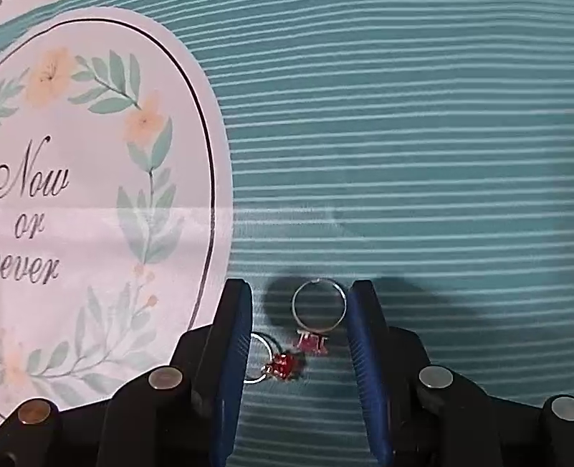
How much distance separates the camera from the surface at <519, 194>? Answer in a sentence.
The picture puts the surface at <519, 194> at a depth of 4.8in.
Which is the far one, the surface at <347, 365> or the surface at <125, 199>? Answer in a sentence.
When the surface at <347, 365> and the surface at <125, 199> are compared by camera distance, the farther is the surface at <125, 199>.
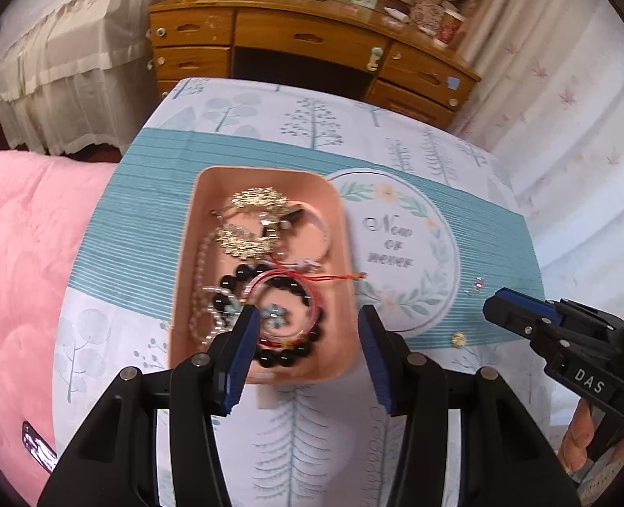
How much distance separates the camera from the surface at <107, 335>? Answer in a sentence.
The picture puts the surface at <107, 335> at a depth of 6.5in.
Which is the far one, the surface at <501, 318> or the surface at <455, 173>? Answer in a sentence.
When the surface at <501, 318> and the surface at <455, 173> are compared by camera distance, the farther is the surface at <455, 173>.
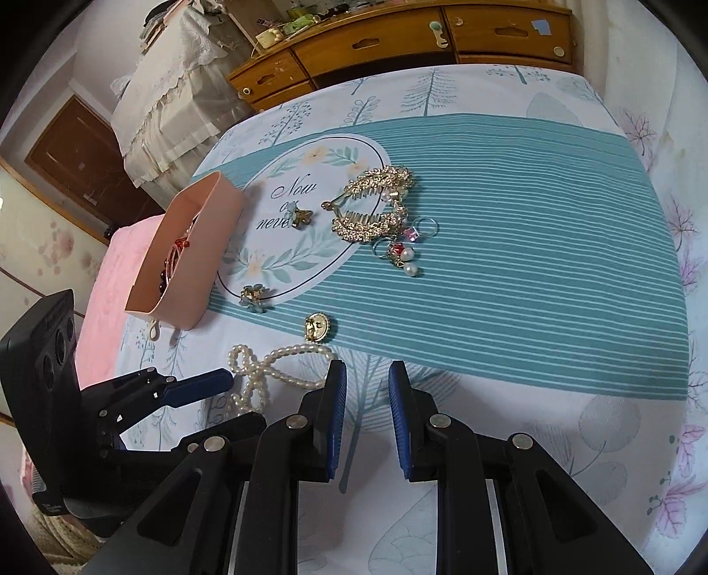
How much distance separates the camera from the surface at <479, 89>? Answer in a sentence.
The picture puts the surface at <479, 89> at a depth of 8.3in.
Which is the far one, the surface at <142, 314> or the surface at <372, 280>? Answer in a sentence.
When the surface at <142, 314> and the surface at <372, 280> are compared by camera distance, the farther is the surface at <142, 314>.
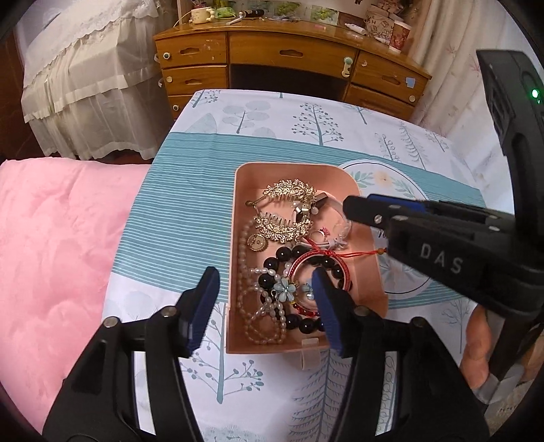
How much distance separates the camera from the surface at <293, 323>? Answer in a sentence.
The picture puts the surface at <293, 323> at a depth of 6.6in.
Which is the far one, the surface at <239, 64> or the surface at <145, 217>? Answer in a sentence.
When the surface at <239, 64> and the surface at <145, 217> are compared by camera distance, the farther is the surface at <239, 64>.
